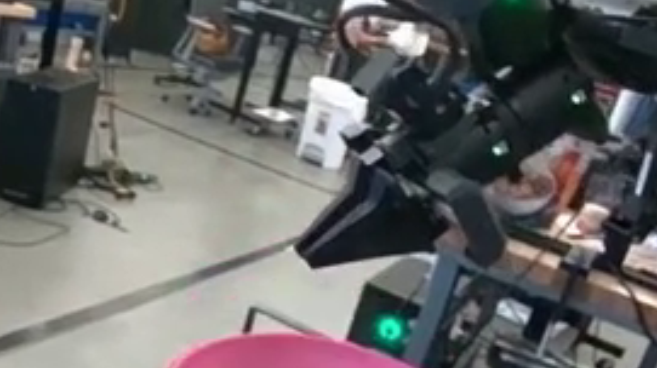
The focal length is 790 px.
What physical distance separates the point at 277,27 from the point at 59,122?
274.0 cm

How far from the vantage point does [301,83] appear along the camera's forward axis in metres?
6.467

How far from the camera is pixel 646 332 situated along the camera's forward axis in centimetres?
167.9

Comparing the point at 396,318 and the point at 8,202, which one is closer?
the point at 396,318

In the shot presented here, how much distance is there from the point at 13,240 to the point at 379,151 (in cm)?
294.4

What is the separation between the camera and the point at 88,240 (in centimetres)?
338.7

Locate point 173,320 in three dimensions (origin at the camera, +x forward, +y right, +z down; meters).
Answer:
(2.861, -0.583, 0.511)

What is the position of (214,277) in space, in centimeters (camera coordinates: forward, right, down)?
(340.2, -50.6, 41.1)

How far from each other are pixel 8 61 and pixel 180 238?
1.236 meters

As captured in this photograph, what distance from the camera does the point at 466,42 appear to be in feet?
1.649

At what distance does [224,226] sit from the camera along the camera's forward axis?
412.9 centimetres

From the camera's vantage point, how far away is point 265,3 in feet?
19.503

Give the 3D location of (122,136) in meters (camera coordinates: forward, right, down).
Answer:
(5.214, -1.388, -0.314)

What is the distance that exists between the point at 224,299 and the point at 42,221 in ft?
3.109

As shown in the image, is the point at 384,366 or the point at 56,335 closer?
the point at 384,366

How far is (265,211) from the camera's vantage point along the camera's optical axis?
4.593m

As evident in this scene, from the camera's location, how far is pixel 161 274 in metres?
3.264

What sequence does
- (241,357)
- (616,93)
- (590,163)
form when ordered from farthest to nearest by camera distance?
(590,163) → (616,93) → (241,357)

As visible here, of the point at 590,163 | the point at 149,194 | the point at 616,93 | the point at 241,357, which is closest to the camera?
the point at 241,357

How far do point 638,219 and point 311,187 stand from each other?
3.604 metres

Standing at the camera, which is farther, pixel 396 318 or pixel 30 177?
pixel 30 177

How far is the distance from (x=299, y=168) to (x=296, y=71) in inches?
42.41

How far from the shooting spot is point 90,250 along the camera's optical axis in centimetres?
327.5
